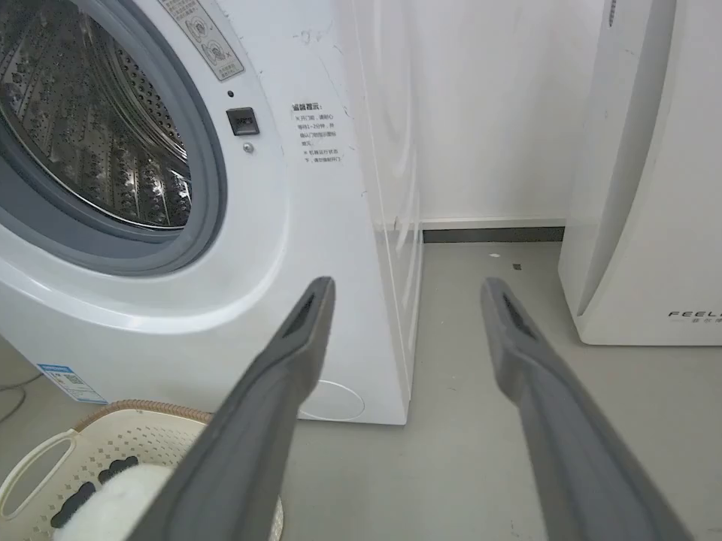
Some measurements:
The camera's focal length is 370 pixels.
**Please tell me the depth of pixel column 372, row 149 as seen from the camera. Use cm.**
33.9

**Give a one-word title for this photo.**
Laundry

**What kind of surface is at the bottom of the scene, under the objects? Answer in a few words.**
A plain grey floor

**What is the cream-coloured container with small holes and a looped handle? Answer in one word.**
Basket

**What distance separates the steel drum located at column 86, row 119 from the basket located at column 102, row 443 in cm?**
45.9

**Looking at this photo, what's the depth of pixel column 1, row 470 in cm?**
66.7

